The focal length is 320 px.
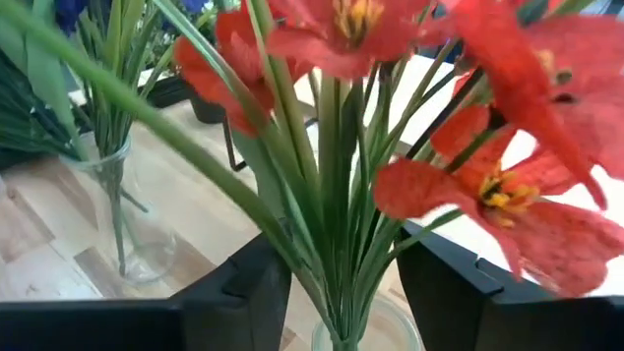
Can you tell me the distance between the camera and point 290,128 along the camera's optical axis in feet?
0.242

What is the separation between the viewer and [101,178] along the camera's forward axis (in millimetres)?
243

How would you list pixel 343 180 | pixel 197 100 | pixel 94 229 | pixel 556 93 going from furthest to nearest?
pixel 197 100 → pixel 94 229 → pixel 343 180 → pixel 556 93

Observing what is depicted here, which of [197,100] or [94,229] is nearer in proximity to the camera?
[94,229]

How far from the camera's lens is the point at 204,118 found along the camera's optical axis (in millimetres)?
538

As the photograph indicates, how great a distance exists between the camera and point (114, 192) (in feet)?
0.842

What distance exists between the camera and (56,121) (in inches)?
8.23

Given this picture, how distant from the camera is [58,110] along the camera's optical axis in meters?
0.189

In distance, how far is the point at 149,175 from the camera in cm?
43.1

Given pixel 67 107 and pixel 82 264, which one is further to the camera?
pixel 82 264

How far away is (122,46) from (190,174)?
25.8 cm

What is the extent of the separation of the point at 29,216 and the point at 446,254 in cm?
45.6

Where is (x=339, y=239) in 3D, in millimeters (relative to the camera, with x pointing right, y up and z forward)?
(7, -17, 83)

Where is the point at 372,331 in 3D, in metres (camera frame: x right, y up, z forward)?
(0.053, -0.137, 0.278)

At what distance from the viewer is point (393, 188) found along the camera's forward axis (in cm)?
6.0

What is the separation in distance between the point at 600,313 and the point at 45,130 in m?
0.281

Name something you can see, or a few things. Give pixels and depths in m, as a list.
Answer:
- green stems (336, 243): 0.084 m

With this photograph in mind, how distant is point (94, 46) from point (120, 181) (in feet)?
0.351
